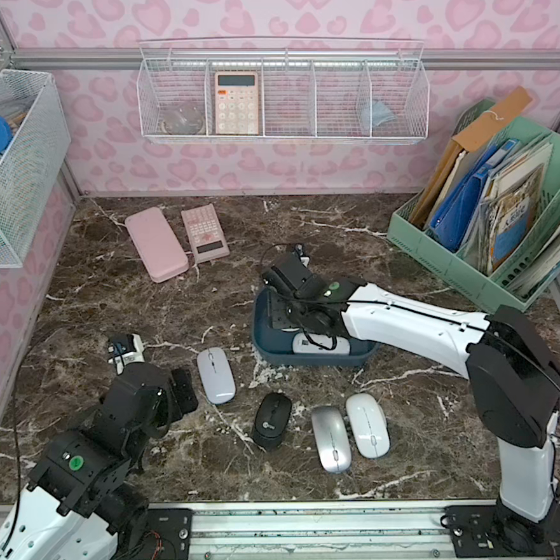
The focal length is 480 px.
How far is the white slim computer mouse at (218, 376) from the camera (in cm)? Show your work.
Actual size ~ 11.0 cm
Edge pixels: (211, 348), (224, 405)
Apparent size = sqrt((224 - 211)**2 + (405 - 348)**2) = 58 px
Depth = focal length * actual size / apparent size = 480 * 11.0 / 58 = 91.0 cm
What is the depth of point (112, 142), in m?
1.153
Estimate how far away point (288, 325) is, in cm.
81.9
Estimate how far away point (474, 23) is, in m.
0.939
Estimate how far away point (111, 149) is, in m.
1.166
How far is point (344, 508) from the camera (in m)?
0.783
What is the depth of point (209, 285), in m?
1.055
